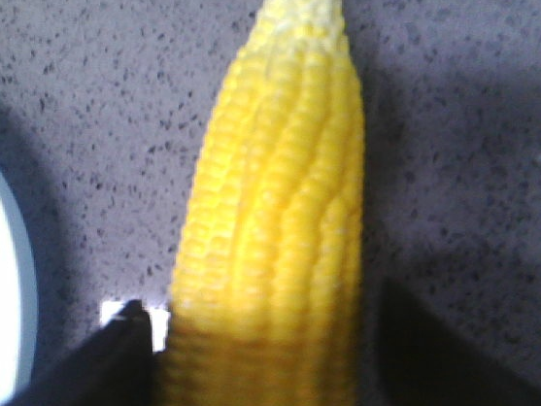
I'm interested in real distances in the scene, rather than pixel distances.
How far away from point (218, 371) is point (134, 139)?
0.295 ft

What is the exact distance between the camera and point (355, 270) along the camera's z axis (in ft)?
0.379

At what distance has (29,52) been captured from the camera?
0.564 feet

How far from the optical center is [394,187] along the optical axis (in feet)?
0.479

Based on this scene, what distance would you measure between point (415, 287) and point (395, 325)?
0.031 metres

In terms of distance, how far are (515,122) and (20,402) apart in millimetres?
140

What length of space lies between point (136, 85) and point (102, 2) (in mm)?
34

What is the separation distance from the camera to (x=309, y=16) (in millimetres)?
120

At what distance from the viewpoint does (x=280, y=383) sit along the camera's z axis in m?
0.102

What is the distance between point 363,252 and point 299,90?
5.7 cm

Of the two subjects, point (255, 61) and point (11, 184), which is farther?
point (11, 184)

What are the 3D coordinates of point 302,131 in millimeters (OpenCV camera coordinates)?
(7, -16, 110)

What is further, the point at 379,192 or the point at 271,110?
the point at 379,192

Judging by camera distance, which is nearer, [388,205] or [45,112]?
[388,205]

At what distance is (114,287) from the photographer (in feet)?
0.518

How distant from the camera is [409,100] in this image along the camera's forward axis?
0.486ft

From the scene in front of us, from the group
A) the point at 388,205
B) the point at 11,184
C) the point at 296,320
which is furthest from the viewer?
the point at 11,184

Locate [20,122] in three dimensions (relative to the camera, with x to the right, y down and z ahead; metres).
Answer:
(-0.089, -0.028, 0.169)

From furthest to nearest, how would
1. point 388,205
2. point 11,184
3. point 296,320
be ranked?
1. point 11,184
2. point 388,205
3. point 296,320

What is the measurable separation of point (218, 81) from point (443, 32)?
72mm

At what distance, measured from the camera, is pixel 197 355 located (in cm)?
10.4

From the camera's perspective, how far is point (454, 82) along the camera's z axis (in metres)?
0.146

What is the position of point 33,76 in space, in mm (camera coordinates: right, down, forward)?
(-85, -45, 171)
